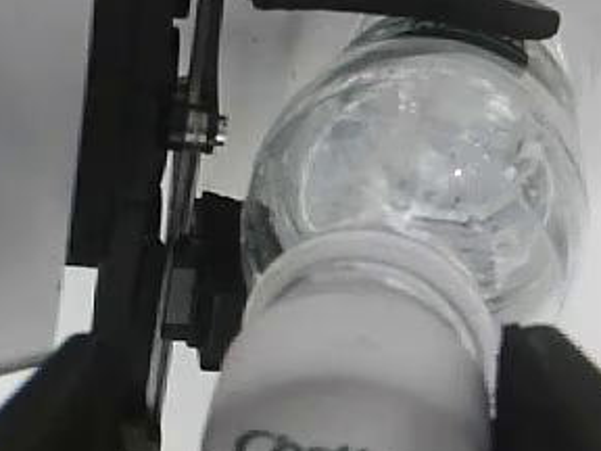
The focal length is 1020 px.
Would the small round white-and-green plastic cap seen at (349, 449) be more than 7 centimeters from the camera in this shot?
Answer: yes
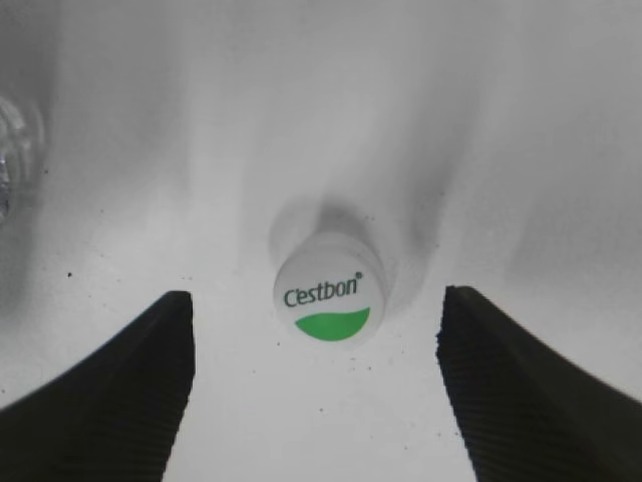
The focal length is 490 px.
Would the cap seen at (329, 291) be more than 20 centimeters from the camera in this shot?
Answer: no
